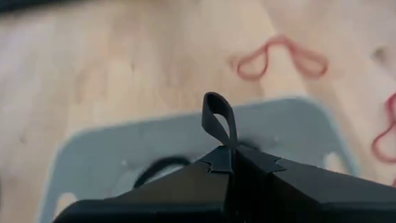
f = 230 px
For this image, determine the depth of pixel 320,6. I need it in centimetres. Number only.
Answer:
31.1
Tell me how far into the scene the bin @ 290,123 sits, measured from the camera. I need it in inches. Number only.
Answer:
7.0
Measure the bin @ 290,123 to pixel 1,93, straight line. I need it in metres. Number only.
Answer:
0.367
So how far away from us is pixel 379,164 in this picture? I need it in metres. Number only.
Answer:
0.198
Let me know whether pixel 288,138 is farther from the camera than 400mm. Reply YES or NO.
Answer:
NO.
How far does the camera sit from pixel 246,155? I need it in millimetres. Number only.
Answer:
84
